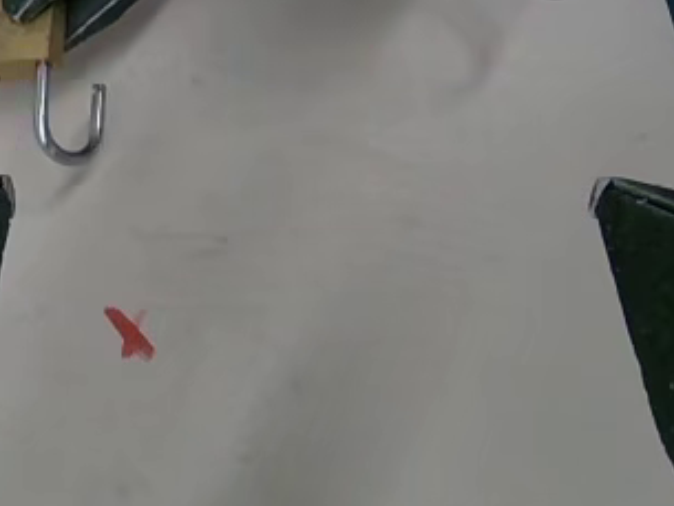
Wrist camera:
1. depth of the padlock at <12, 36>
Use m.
0.192 m.
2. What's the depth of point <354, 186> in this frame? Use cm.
22.8 cm.
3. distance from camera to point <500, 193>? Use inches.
9.3 in.
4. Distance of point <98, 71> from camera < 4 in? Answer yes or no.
No.
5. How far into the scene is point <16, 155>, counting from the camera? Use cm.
20.9 cm.
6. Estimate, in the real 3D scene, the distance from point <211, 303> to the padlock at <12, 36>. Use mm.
78 mm.
